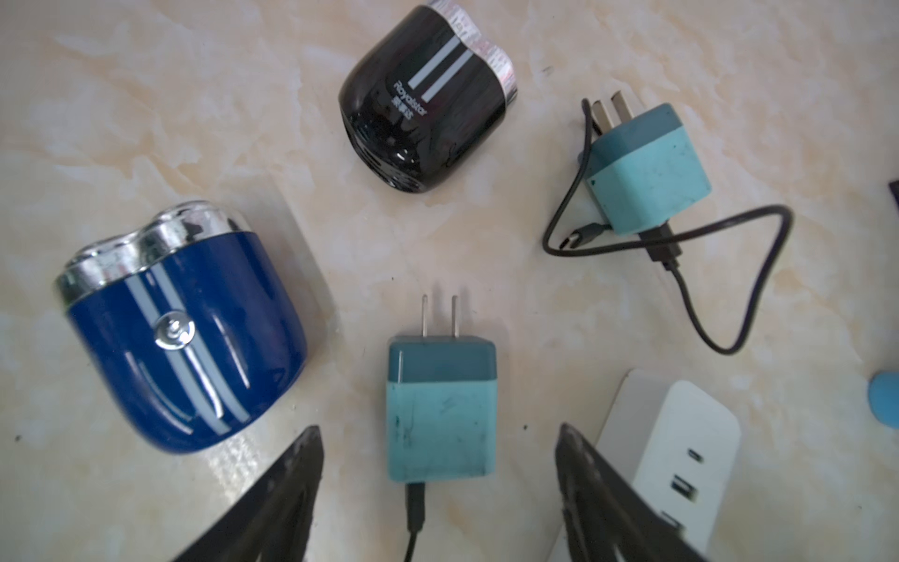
Horizontal centring requires the white power strip to move toward the left.
The side of the image the black shaver near (428, 101) must move toward to reach the blue shaver near (180, 330) is the left.
Which way the white power strip moves to reach the teal charger, left or right in the image: left.
The answer for where the blue shaver near (180, 330) is vertically in the image relative to the white power strip is up.
